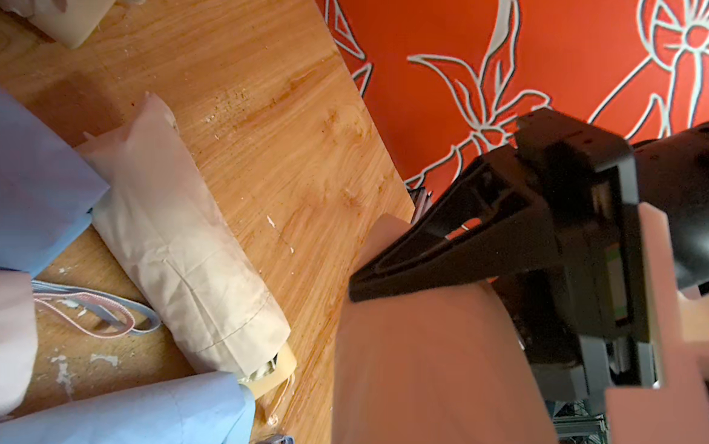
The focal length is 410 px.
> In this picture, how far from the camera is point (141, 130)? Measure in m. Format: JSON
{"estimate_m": 0.254}
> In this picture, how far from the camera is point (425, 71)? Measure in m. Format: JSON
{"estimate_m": 0.647}
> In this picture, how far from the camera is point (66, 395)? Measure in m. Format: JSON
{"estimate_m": 0.237}
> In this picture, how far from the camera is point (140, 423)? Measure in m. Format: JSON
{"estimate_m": 0.212}
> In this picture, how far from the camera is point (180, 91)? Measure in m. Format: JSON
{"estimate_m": 0.349}
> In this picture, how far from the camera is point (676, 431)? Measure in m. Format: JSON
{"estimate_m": 0.078}
